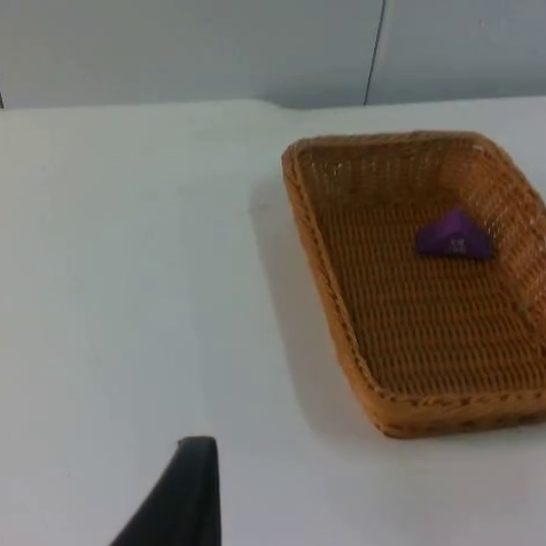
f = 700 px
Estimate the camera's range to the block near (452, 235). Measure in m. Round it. 0.59 m.
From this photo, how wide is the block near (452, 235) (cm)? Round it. 4 cm.
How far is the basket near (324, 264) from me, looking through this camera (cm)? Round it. 52 cm.
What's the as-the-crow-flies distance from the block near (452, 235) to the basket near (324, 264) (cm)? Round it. 14 cm.
